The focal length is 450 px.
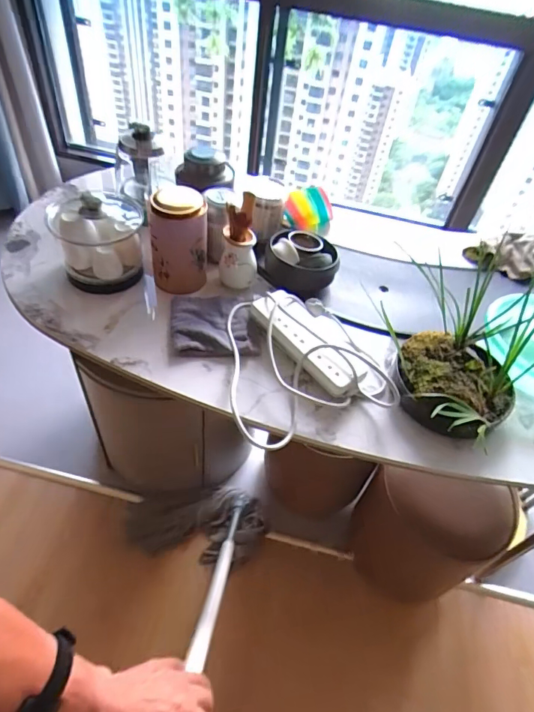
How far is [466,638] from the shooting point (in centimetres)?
115.8

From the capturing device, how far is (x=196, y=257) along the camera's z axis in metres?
0.79

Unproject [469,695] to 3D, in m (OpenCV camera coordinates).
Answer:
(0.500, 0.838, 1.099)

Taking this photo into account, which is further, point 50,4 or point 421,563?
point 50,4

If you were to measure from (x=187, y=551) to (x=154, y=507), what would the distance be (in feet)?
0.50

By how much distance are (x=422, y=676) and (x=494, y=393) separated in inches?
34.01

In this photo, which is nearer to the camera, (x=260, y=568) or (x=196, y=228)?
(x=196, y=228)

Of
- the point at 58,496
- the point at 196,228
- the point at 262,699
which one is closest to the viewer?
the point at 196,228

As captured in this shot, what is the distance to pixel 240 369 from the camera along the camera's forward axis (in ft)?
2.40

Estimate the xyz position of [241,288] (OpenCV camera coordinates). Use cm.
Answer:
(-4.9, -13.0, 86.6)

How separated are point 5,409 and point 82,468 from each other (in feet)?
1.14

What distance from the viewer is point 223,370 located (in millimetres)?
732

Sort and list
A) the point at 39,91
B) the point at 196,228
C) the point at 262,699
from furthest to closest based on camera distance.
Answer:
the point at 39,91 > the point at 262,699 > the point at 196,228

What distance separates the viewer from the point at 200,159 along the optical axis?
876mm

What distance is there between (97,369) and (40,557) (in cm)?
60.0

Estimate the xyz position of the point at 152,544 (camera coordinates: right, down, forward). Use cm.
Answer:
(-31.3, 51.6, 122.1)

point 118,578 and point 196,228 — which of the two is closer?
point 196,228

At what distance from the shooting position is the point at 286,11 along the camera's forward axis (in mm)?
1632

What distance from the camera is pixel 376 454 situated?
2.155ft

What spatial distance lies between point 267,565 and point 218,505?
207mm

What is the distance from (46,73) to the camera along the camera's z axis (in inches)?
64.06

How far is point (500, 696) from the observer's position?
1.09 metres

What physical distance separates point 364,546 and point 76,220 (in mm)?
1084
